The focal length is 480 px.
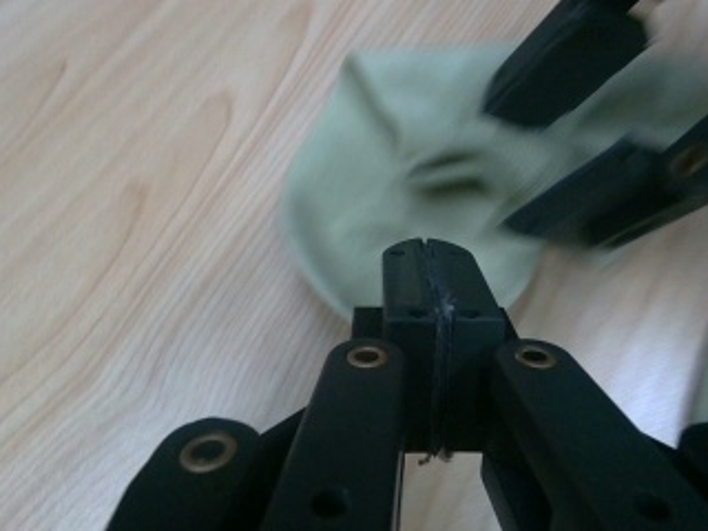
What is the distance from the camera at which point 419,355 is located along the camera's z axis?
0.252ft

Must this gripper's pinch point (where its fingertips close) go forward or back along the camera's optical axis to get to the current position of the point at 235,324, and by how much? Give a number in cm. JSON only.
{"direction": "forward", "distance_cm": 2.4}

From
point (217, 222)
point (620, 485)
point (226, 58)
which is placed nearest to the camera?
point (620, 485)

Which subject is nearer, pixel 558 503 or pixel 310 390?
pixel 558 503

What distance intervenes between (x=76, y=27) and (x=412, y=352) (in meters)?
0.20

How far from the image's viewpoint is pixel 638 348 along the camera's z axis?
122mm

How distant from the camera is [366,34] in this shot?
17.4 cm

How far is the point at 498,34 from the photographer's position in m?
0.17

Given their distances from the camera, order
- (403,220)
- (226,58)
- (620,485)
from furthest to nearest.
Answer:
(226,58) > (403,220) > (620,485)

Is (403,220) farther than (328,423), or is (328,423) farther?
(403,220)

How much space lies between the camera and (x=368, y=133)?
132 millimetres

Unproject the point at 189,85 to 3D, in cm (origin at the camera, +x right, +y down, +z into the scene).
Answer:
(-5.9, -6.4, 17.3)

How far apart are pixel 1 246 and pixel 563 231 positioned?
16.5 centimetres

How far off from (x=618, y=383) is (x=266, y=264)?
10.1 cm

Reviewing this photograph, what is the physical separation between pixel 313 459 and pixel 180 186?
0.12 m

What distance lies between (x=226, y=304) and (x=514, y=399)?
0.10m

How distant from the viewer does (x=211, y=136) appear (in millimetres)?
163

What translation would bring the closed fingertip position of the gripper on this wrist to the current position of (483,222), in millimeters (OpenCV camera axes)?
(17, -17, 7)

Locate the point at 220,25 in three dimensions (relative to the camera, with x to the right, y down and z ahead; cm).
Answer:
(-5.1, -9.1, 18.3)

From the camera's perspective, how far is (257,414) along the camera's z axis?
125 mm

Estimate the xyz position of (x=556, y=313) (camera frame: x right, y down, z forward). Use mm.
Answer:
(55, 13, 127)

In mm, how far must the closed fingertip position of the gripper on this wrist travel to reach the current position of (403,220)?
19

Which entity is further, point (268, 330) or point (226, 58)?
point (226, 58)

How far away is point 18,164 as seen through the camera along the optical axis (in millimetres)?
167

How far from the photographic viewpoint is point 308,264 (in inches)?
4.78

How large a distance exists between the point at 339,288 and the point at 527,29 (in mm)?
122

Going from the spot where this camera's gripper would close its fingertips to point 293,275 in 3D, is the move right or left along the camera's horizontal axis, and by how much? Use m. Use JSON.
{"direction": "left", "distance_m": 0.033}
